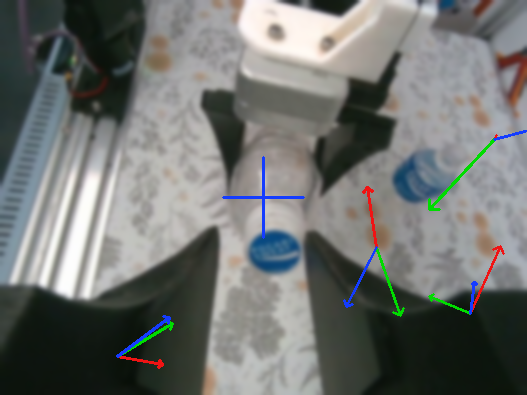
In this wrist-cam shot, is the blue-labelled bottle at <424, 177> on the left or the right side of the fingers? Right.
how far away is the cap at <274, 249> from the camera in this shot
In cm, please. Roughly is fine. 15 cm.
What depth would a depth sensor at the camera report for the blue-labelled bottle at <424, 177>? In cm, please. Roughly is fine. 39 cm.
